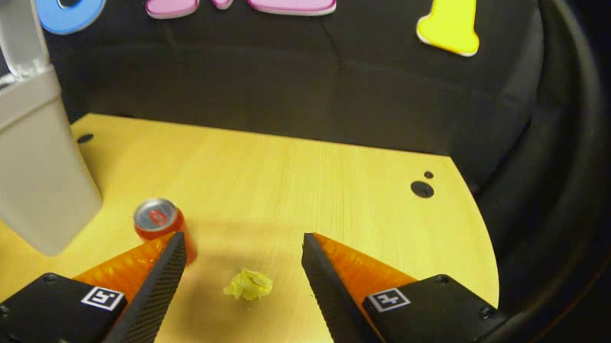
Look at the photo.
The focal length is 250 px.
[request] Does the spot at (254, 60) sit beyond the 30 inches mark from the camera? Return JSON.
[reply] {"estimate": false}
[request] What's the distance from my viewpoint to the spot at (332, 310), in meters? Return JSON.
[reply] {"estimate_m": 0.099}
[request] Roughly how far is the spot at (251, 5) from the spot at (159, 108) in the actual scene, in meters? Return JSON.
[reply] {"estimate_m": 0.371}
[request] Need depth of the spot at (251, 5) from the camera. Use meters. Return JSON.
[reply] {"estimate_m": 0.324}
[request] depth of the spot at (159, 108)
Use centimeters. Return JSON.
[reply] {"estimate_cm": 50.8}
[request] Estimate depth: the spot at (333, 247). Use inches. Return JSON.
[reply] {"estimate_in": 5.4}
